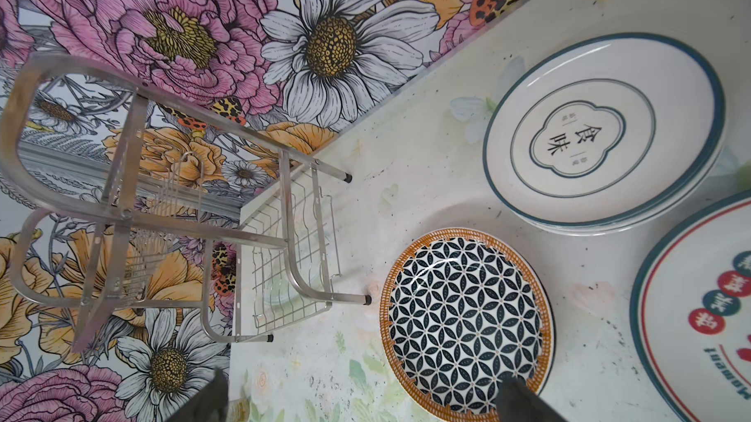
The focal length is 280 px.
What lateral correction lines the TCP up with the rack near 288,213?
left by 10.4 centimeters
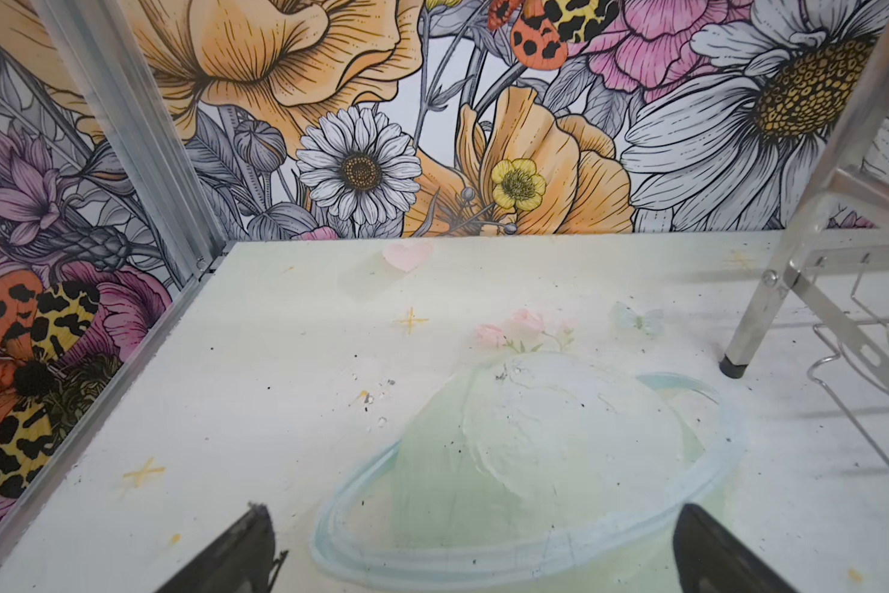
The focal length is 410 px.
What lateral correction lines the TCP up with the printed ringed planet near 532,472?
right by 3.6 centimeters
